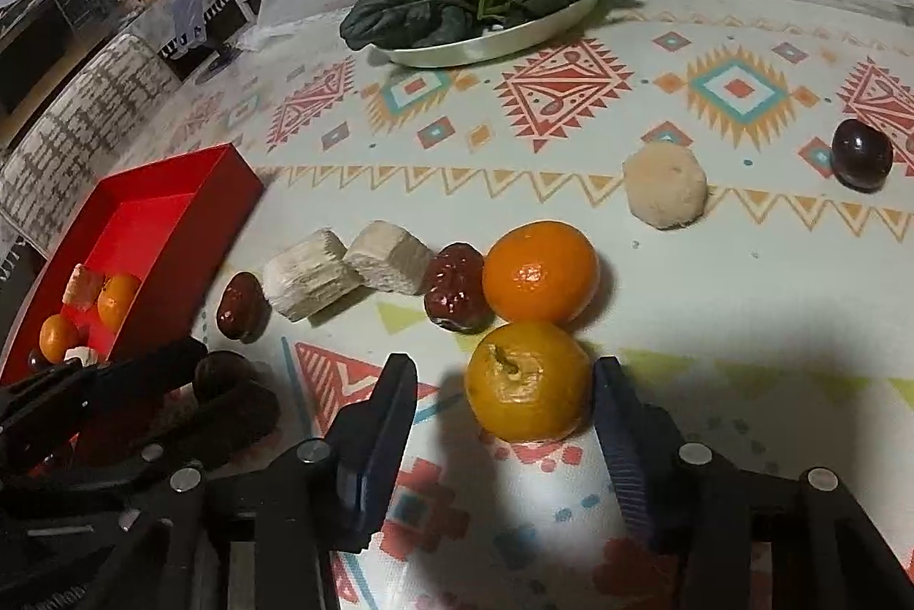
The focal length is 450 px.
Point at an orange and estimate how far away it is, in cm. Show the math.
Location: (541, 274)
Edge pixels: (483, 268), (598, 274)
Size in the image = sqrt((598 - 483)^2 + (274 - 268)^2) = 115 px
True size ≈ 3.4 cm
Depth = focal length * true size / size in the image = 450 * 3.4 / 115 = 13.3 cm
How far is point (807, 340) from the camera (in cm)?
11.5
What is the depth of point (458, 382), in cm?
14.0
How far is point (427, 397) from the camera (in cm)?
13.9
